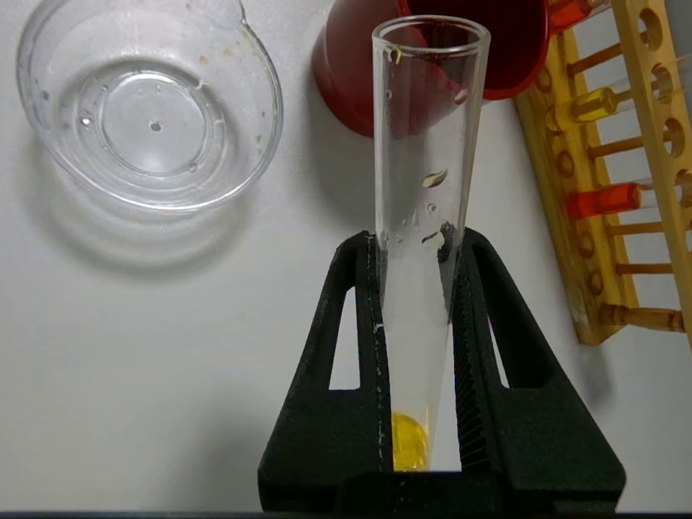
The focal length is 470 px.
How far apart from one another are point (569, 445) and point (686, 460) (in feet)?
1.364

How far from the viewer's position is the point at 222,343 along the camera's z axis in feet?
0.725

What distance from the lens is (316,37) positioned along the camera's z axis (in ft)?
0.814

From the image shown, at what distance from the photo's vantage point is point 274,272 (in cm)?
23.4

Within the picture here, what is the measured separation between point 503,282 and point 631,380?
0.294 m

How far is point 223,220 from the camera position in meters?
0.223

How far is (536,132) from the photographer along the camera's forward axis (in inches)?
12.05

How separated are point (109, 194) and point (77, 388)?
0.080 metres

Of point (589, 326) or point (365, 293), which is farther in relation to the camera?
point (589, 326)

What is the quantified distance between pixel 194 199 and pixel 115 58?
6.5 centimetres

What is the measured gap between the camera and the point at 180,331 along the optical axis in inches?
8.36

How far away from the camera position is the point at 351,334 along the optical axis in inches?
9.92

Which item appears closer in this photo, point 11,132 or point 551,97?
point 11,132

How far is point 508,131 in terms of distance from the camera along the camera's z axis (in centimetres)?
30.9

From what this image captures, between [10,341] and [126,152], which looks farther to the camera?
[126,152]

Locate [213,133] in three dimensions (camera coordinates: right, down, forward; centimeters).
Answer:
(-6.1, -5.8, 22.2)

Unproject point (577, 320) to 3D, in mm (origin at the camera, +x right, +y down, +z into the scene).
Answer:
(167, 44, 329)

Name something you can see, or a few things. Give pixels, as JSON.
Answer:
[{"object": "clear glass container", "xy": [154, 125]}]
